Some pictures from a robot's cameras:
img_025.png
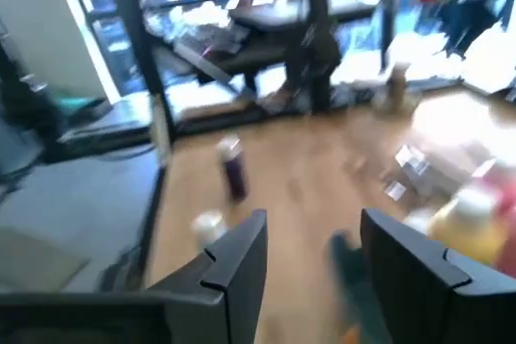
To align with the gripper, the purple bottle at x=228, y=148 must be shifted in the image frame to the right.
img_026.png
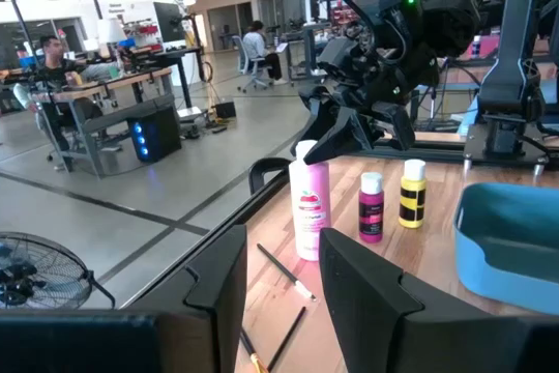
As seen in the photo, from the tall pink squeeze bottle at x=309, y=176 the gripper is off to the left.
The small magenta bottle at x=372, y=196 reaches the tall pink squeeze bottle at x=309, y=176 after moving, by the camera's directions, 0.090 m to the left, 0.025 m up and 0.042 m back.
